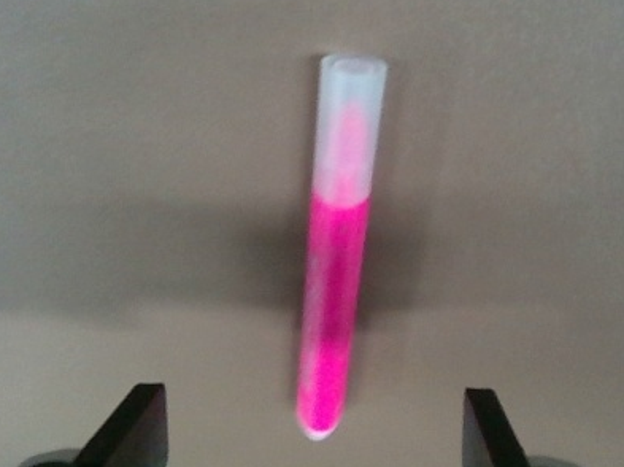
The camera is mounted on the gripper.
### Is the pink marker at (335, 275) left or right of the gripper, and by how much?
6 mm to the right

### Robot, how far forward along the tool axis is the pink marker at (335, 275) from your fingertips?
15 mm

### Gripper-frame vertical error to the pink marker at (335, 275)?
40 mm up

